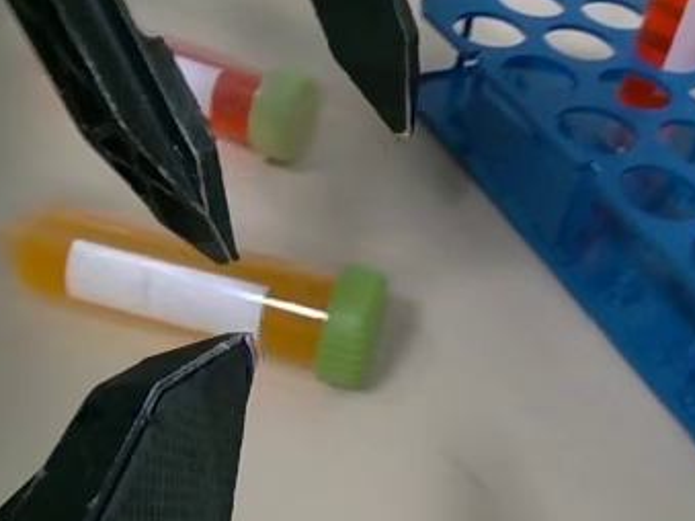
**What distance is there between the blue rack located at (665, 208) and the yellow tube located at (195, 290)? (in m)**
0.144 meters

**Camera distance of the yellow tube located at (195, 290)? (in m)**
0.223 meters

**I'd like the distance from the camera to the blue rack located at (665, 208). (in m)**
0.247 meters

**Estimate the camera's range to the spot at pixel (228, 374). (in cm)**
9.4 centimeters

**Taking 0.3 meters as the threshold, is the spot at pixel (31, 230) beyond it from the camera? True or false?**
False

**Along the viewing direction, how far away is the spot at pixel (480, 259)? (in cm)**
27.7 centimeters

